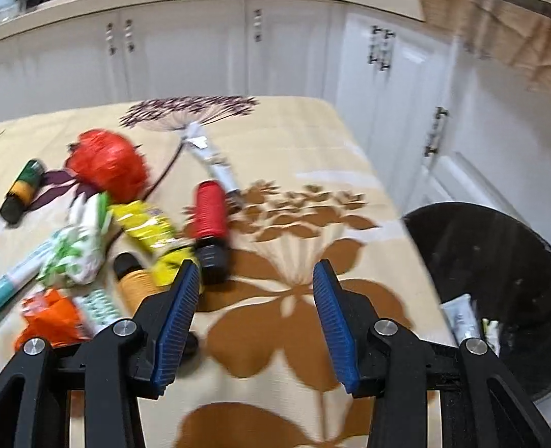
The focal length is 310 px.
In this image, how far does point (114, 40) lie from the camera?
2.727ft

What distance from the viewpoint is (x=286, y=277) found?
7.36 inches

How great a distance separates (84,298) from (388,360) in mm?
160

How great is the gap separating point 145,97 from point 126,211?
100.4cm

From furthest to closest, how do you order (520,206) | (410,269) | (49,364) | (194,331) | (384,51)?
(384,51), (520,206), (410,269), (194,331), (49,364)

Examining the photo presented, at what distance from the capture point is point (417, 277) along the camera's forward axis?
7.32 inches

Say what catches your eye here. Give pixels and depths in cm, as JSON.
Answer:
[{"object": "orange wrapper", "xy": [50, 315], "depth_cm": 11.5}, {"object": "green-orange bottle", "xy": [22, 190], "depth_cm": 20.5}, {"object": "white tube", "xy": [460, 318], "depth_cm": 34.8}, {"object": "green-white pack", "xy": [78, 249], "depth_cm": 15.8}, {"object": "red crumpled bag", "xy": [108, 165], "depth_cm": 20.3}, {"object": "yellow wrapper", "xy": [149, 226], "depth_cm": 18.6}]

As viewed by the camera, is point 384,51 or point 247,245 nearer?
point 247,245

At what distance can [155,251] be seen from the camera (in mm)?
174

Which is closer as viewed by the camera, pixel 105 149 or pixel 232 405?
pixel 232 405

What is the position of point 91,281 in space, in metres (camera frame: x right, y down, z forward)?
(-0.106, 0.036, 0.159)

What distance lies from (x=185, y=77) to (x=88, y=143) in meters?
0.898

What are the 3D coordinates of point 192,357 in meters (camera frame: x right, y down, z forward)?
(-0.041, 0.068, 0.146)

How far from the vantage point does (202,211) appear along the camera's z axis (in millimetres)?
195

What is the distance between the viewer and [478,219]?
35.9 centimetres

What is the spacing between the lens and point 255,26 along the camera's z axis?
2.972 feet

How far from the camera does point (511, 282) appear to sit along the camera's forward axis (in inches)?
13.40

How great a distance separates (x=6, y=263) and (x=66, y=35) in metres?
1.043
